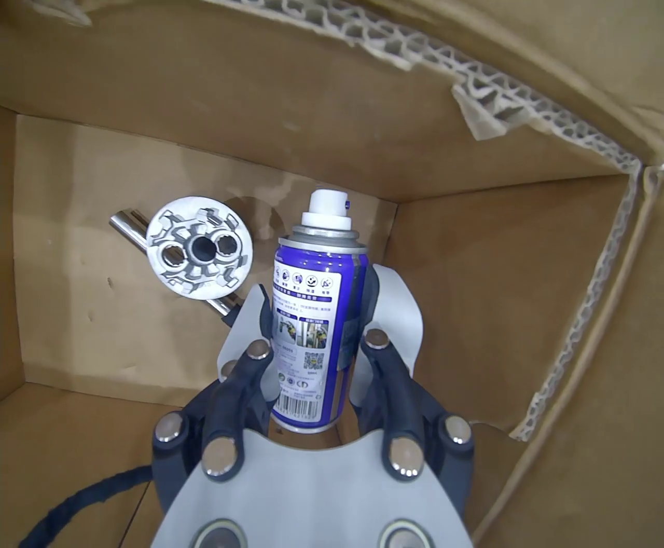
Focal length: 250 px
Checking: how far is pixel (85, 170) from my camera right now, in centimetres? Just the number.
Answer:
16.1
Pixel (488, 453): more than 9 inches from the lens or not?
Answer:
nope
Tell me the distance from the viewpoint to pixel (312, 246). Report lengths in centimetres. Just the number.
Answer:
9.9
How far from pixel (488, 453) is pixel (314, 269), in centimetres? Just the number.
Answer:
10.1
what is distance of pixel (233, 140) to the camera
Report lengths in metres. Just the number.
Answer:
0.133
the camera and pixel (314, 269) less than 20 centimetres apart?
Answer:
yep
